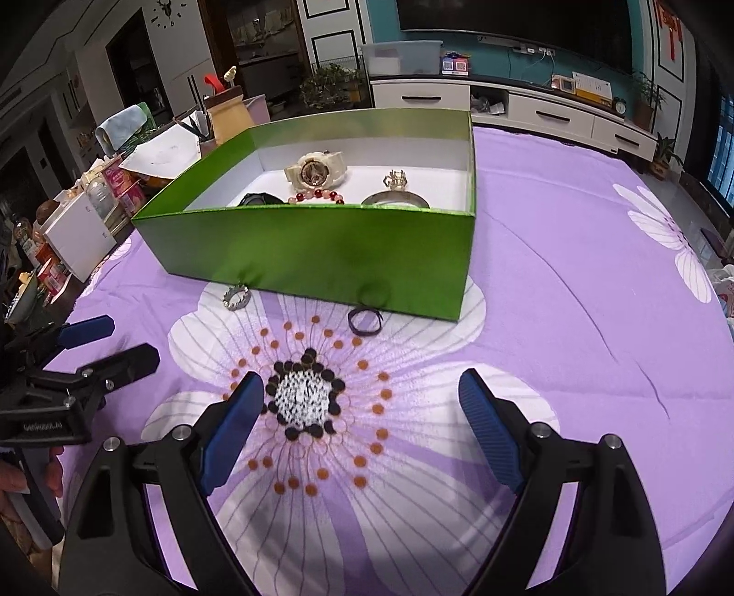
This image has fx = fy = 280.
> Work out how far the green box at (320, 257) is from the camera's viewpoint.
Estimated at 15.1 cm.
> Give the depth of the point at (200, 300) relative to the camera.
Roughly 20.6 cm from the viewpoint.
> From the viewpoint of this shot, is the point at (542, 187) under 20 cm away? Answer yes or no.
No.
> How far into the scene is the point at (252, 208), counting from the camera?
Roughly 13.6 cm.
> How far is the point at (542, 187) away from the green box at (320, 257)?
I'd say 25.8 cm.
> Report the depth value at the point at (351, 277).
Roughly 15.7 cm.
